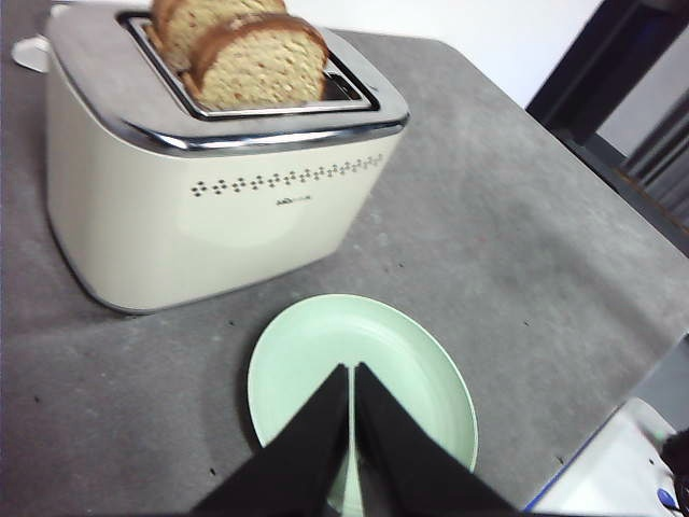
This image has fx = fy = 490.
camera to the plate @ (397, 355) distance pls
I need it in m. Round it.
0.46 m
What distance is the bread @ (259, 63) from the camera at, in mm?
315 mm
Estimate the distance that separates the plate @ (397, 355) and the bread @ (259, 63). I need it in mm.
280 mm
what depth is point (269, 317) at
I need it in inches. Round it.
17 in
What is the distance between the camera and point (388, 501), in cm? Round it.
8 cm
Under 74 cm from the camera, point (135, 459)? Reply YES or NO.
YES
